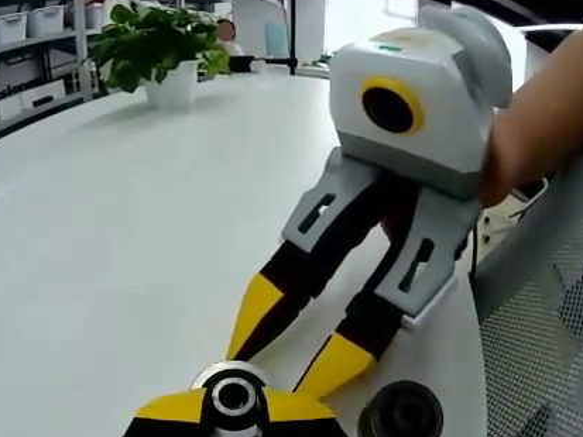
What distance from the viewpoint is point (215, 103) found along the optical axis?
749mm

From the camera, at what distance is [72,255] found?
19.8 centimetres

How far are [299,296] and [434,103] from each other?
10.7 centimetres

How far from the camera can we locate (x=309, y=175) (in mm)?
364

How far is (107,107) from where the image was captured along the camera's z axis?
780 mm

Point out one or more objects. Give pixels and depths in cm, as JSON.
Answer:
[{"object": "metal wheel", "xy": [235, 395], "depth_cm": 11.0}]

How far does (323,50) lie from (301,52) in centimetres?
40.9

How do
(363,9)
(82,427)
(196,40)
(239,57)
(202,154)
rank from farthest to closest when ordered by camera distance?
1. (363,9)
2. (239,57)
3. (196,40)
4. (202,154)
5. (82,427)

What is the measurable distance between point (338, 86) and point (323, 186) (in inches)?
2.28

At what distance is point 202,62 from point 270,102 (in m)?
0.214

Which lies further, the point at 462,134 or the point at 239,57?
the point at 239,57

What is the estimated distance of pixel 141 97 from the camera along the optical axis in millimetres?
886

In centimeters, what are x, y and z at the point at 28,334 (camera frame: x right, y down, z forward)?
(-16.9, 7.2, 12.7)

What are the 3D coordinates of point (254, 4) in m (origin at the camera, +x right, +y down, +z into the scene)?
(-0.478, -3.916, 4.400)

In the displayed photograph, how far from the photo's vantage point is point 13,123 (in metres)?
1.347

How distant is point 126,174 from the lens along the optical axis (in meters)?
0.338

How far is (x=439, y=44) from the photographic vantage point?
0.320 ft

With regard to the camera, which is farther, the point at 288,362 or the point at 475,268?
the point at 475,268
